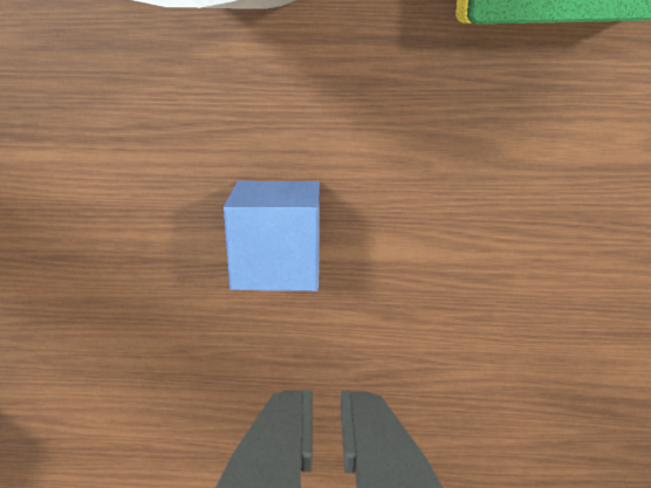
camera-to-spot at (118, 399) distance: 29 centimeters
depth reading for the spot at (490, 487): 31 centimeters
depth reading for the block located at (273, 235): 21 centimeters
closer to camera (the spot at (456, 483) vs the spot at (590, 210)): the spot at (590, 210)
